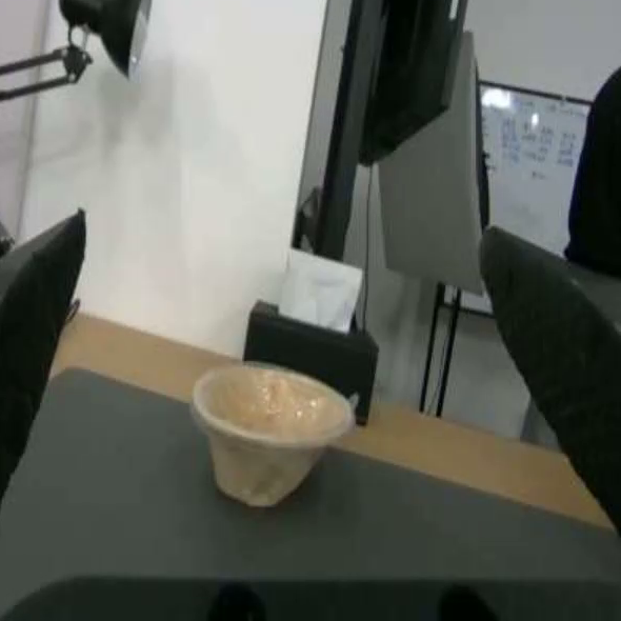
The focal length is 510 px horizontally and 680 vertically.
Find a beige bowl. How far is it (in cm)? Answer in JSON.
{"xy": [303, 418], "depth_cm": 57.4}
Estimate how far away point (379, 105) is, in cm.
104.3
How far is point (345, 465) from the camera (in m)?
0.607
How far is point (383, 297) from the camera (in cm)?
308.6
